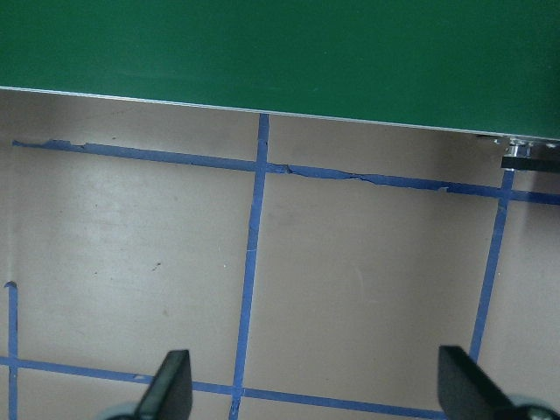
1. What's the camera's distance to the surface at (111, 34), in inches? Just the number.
12.6
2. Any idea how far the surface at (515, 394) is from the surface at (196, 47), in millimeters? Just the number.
456
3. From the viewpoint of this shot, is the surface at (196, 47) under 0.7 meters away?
yep
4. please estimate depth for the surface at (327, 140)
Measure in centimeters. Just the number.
39.1
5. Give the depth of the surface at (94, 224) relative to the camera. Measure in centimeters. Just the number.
41.3
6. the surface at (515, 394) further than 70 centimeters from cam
nope
